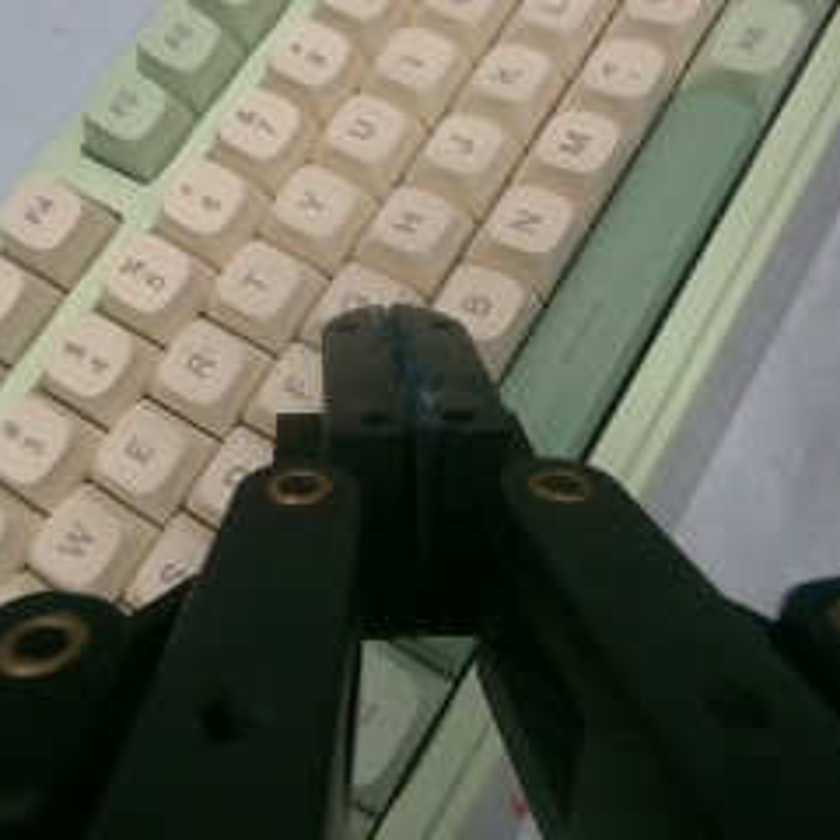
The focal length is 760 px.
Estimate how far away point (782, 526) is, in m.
0.139
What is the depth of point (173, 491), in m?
0.133
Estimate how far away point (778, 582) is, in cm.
13.6
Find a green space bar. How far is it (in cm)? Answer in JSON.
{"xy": [638, 246], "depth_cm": 13.4}
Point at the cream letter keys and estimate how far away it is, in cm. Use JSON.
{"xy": [306, 218], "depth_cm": 14.4}
